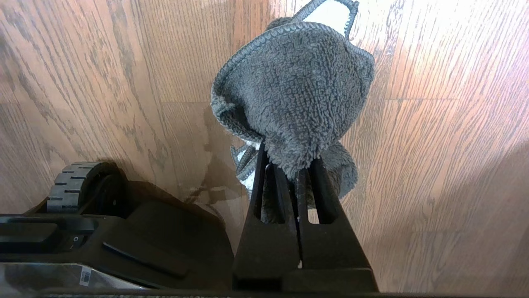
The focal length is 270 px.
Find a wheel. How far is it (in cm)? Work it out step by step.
Pixel: (89, 189)
Endpoints: (52, 186), (125, 189)
Size in pixels = sqrt((125 - 52)^2 + (189 - 186)^2) = 73 px
Actual size: about 12.9 cm
Depth = focal length * actual size / size in pixels = 270 * 12.9 / 73 = 47.7 cm
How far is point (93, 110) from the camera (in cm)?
46.7
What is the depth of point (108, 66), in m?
0.43
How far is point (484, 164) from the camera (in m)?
0.50
